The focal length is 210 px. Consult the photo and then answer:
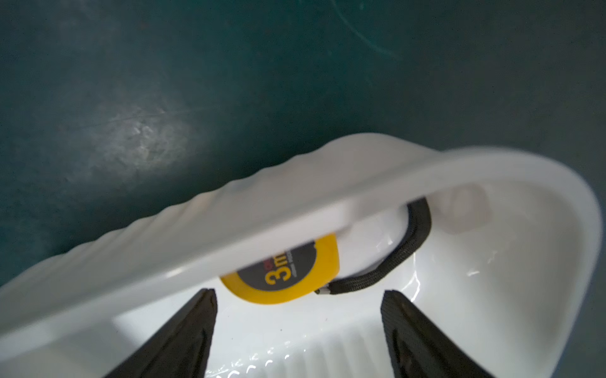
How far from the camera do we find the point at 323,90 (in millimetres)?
94

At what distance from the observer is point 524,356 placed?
9.0cm

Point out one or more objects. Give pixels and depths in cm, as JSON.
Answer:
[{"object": "yellow tape measure", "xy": [281, 278], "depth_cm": 9.7}]

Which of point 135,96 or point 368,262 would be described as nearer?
point 135,96

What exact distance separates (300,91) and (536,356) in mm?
140

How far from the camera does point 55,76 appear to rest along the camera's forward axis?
3.18 inches

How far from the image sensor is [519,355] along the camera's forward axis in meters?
0.092

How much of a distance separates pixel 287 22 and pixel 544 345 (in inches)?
6.00

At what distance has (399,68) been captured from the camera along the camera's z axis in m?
0.095

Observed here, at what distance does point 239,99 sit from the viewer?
0.300 ft

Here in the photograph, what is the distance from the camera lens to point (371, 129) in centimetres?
10.3

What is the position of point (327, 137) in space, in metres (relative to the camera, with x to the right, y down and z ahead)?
(0.013, -0.021, 0.102)

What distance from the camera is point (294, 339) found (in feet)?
0.519

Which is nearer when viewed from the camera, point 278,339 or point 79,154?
point 79,154

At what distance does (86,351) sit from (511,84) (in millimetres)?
273

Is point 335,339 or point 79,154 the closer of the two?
point 79,154

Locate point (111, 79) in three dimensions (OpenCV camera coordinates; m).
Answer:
(-0.074, -0.038, 0.083)

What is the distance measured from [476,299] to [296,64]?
0.139 metres
